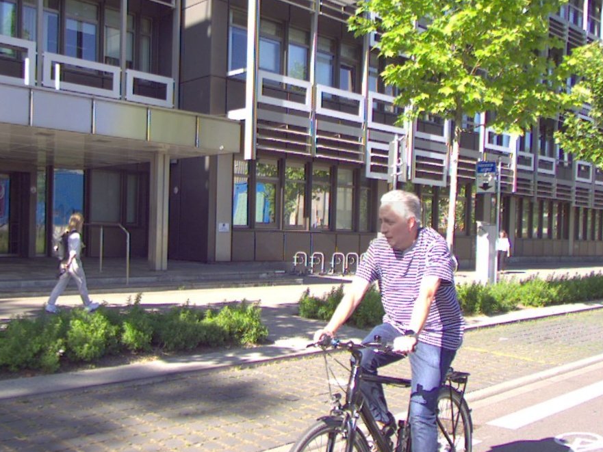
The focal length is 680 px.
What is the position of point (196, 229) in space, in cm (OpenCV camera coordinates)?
(-295, 9, 1878)

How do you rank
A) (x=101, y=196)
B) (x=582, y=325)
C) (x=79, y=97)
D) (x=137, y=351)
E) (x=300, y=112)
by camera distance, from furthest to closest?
(x=300, y=112)
(x=101, y=196)
(x=582, y=325)
(x=79, y=97)
(x=137, y=351)

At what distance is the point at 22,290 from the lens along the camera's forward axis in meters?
11.5

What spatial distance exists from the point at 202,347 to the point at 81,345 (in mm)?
1776

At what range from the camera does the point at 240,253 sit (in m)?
19.3

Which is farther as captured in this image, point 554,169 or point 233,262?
point 554,169

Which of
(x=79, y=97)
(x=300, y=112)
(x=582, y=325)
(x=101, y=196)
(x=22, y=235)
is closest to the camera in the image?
(x=79, y=97)

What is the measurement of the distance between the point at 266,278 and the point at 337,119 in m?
8.02

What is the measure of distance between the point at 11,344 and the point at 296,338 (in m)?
4.06

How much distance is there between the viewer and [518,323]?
12.8 m

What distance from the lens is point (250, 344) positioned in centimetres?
859

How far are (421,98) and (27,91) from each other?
7210 mm

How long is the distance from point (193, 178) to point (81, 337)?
12323 millimetres

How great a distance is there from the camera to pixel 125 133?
12.6 m

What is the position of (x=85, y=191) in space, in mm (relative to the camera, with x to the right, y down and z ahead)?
(-6224, -963, 18936)

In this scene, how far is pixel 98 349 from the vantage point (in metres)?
6.95

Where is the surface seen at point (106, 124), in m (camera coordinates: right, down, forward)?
(-3.65, -1.84, 12.32)

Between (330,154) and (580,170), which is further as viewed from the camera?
(580,170)

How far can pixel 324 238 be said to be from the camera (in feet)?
72.3

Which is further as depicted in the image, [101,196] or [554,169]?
[554,169]

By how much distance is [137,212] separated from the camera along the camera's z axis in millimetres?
20560

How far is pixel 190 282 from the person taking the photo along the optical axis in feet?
47.1

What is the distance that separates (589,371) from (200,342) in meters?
4.70
